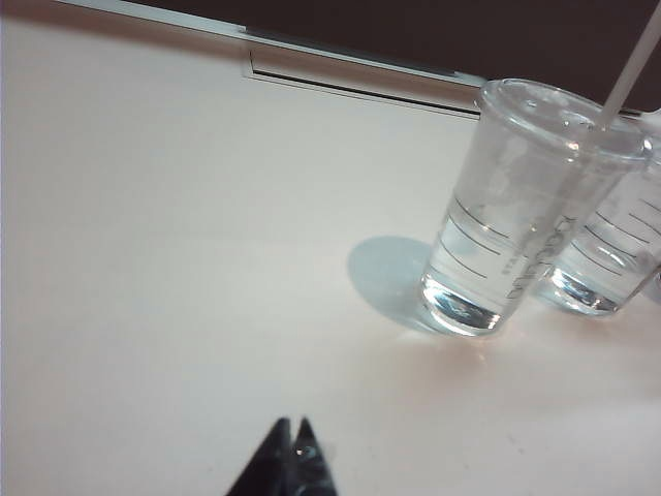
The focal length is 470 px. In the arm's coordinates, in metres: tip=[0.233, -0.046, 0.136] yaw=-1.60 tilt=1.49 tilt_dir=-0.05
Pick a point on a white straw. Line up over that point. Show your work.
White straw: pixel (609, 116)
Where the gripper would land: below the picture
Offset right in the picture ≈ 0.136 m
Offset up in the picture ≈ 0.174 m
Picture right, in the arm's axes = (cos(yaw), sin(yaw)) = (cos(-1.60), sin(-1.60)) = (-0.029, -1.000)
Picture up, in the arm's axes = (-sin(yaw), cos(yaw)) = (1.000, -0.029)
Move = offset right × picture right + offset up × picture up = 0.136 × (-0.029, -1.000) + 0.174 × (1.000, -0.029) = (0.170, -0.141) m
Target = tip + move = (0.233, -0.046) + (0.170, -0.141) = (0.403, -0.187) m
Length of the move = √(0.170² + (-0.141)²) = 0.221 m
Lined up already (within 0.02 m)? 0.221 ≥ 0.02, so no
